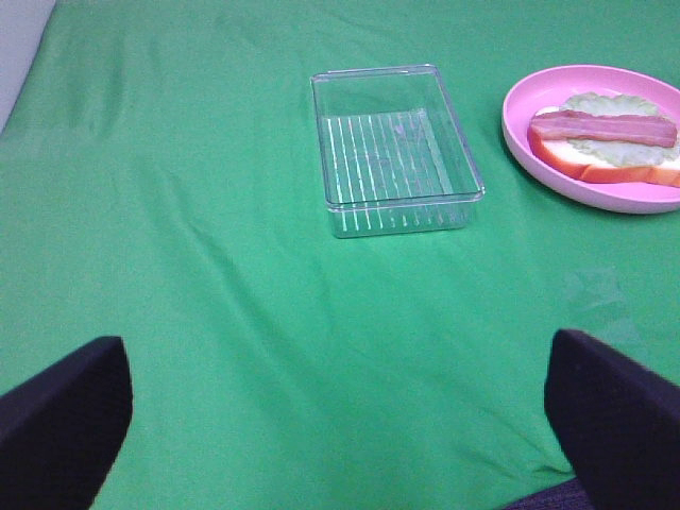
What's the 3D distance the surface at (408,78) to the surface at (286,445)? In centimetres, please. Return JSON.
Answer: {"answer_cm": 38.3}
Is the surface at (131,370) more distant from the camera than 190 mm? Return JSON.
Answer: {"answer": true}
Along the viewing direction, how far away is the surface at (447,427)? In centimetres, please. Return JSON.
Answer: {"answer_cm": 35.7}
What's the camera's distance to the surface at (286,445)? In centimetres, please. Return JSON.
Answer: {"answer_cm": 35.0}
